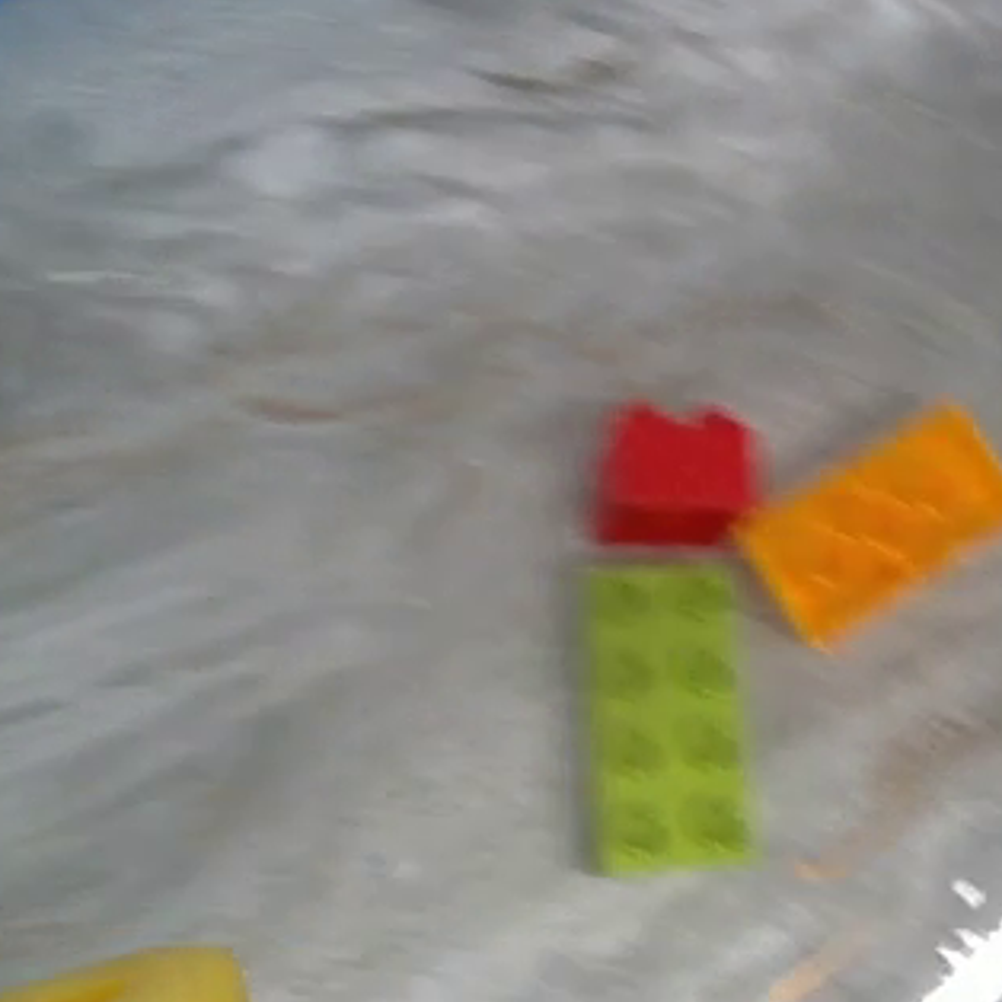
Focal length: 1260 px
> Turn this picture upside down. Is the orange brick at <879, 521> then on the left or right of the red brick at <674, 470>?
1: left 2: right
1
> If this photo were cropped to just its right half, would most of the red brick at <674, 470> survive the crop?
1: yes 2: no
1
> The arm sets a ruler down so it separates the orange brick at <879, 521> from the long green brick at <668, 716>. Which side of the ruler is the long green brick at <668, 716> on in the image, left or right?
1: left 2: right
1
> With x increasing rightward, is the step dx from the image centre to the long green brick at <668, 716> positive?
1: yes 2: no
1
